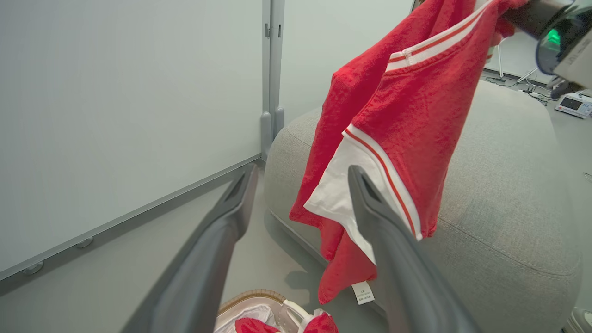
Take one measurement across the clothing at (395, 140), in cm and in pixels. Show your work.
True size ≈ 14.8 cm
Opposite edges: (322, 111), (448, 162)
Apparent size = √((448 - 322)² + (162 - 111)²) = 136 px
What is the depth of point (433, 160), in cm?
20.9
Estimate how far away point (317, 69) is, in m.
0.88
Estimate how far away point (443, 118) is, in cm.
19.5
